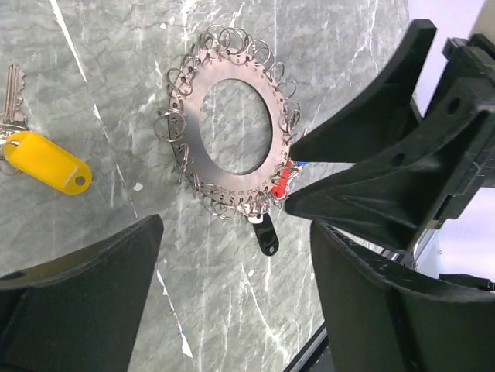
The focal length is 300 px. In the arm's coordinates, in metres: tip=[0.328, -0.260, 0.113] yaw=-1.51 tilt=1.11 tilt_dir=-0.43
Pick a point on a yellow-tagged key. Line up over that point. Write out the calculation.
Yellow-tagged key: at (46, 161)
Where the gripper would land: (145, 214)
Gap right in the picture ~ -0.063 m
Gap up in the picture ~ 0.032 m
Picture right, in the arm's axes = (cos(yaw), sin(yaw)) = (cos(-1.51), sin(-1.51)) = (0.061, -0.998)
Picture up, in the arm's axes = (-sin(yaw), cos(yaw)) = (0.998, 0.061)
Move = gap right * picture right + gap up * picture up = -0.063 * (0.061, -0.998) + 0.032 * (0.998, 0.061) = (0.028, 0.065) m
Target = tip + move = (0.328, -0.260) + (0.028, 0.065) = (0.356, -0.195) m
Length of the move = sqrt(0.028**2 + 0.065**2) = 0.071 m
Lined up to begin with (within 0.02 m)? 0.071 >= 0.02, so no
